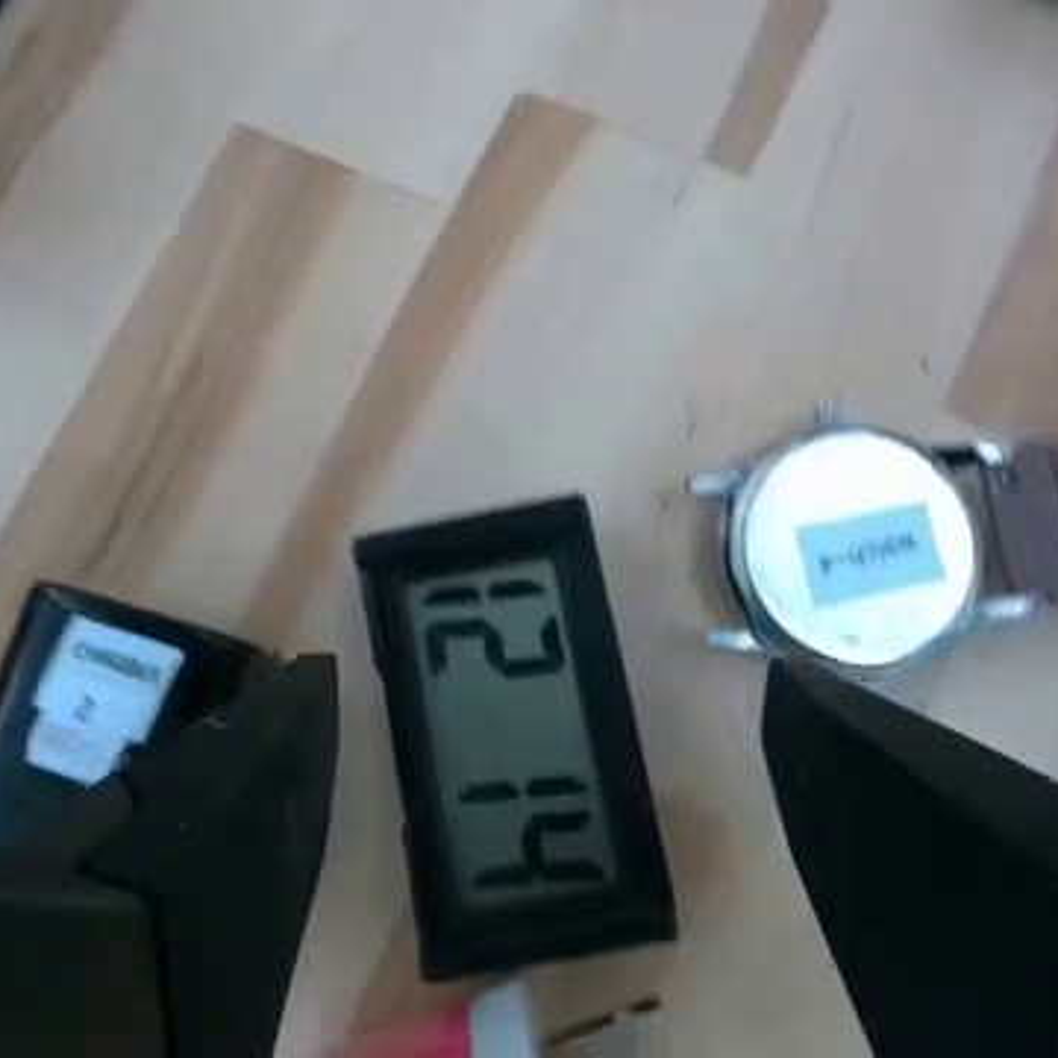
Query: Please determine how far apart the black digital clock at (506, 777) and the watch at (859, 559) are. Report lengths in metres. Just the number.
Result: 0.060
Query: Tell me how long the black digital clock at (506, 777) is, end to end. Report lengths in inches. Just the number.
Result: 2.5
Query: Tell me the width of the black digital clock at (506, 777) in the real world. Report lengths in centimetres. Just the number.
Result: 3.3
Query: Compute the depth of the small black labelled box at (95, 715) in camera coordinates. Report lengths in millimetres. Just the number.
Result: 118
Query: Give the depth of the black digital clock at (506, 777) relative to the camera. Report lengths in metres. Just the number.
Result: 0.133
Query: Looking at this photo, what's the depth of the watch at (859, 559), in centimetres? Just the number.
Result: 13.8
